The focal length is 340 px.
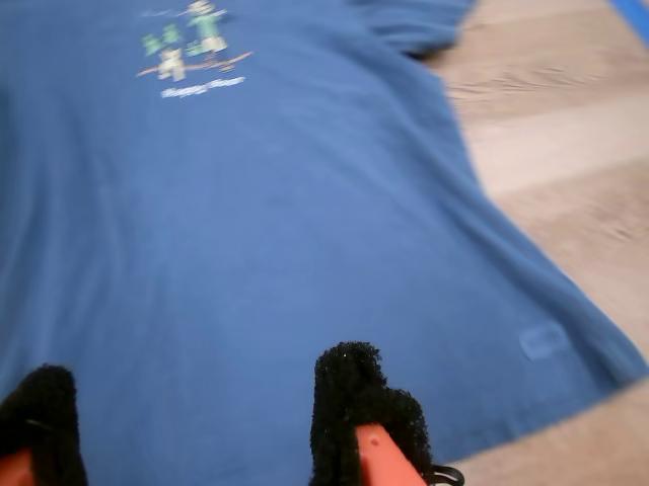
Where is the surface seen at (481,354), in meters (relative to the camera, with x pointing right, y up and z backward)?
(0.140, -0.085, -0.261)

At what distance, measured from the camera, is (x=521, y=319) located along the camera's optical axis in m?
0.270

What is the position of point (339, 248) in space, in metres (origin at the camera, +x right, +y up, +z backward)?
(0.036, -0.005, -0.290)

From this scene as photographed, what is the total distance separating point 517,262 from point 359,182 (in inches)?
5.76

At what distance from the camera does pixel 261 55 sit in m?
0.356

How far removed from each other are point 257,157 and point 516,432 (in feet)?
0.979

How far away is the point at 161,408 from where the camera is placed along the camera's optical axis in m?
0.247

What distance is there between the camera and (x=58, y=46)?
0.353 meters

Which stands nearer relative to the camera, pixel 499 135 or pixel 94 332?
pixel 94 332

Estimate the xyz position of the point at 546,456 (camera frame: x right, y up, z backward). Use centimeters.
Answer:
(17.6, -15.1, -23.8)

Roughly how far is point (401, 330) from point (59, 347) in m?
0.259

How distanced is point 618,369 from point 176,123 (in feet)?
1.377

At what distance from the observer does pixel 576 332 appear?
264 mm

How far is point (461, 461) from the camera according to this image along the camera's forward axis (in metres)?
0.237

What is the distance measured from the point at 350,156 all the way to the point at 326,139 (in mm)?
29

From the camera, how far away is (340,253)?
288mm

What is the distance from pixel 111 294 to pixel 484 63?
1.372ft

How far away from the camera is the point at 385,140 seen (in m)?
0.325

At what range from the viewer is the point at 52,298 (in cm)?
26.8

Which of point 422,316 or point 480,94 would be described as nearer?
point 422,316
